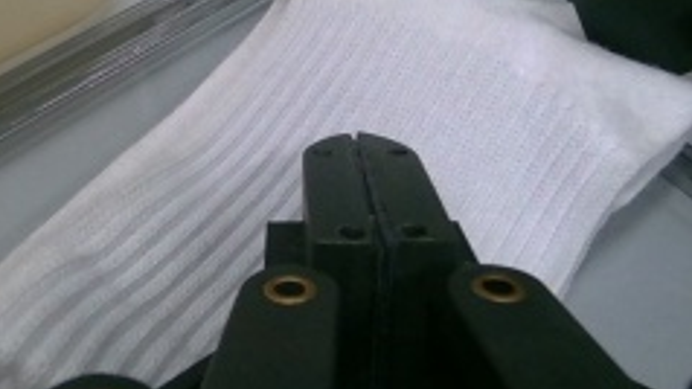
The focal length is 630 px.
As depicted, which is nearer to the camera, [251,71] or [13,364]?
[13,364]

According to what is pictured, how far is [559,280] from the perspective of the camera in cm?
10.4

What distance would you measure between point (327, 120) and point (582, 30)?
0.05 m

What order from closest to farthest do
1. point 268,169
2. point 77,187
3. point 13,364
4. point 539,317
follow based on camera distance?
point 539,317, point 13,364, point 268,169, point 77,187

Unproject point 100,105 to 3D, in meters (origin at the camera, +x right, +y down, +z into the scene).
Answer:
(-0.054, -0.020, 0.134)

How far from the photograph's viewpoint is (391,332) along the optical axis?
0.227 ft

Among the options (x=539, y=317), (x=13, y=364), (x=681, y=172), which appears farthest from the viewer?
(x=681, y=172)

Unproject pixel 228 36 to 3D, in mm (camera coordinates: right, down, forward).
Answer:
(-29, -38, 149)

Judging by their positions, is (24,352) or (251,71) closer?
(24,352)

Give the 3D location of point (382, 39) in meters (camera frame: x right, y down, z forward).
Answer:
(0.007, -0.029, 0.118)

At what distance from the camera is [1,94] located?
0.423ft

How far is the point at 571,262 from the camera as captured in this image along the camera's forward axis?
10.6 centimetres

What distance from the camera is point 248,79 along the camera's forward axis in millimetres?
112

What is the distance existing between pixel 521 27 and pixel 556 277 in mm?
46

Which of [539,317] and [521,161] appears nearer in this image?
[539,317]

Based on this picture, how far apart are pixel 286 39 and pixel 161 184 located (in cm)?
3.8

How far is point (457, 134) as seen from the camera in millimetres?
111

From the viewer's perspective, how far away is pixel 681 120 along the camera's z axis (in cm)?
10.9

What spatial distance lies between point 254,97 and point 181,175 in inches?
0.79

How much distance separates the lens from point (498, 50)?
0.12 m

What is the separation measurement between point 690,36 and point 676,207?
0.134ft

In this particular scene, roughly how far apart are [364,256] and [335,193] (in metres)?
0.01

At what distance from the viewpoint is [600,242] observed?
13.9 cm
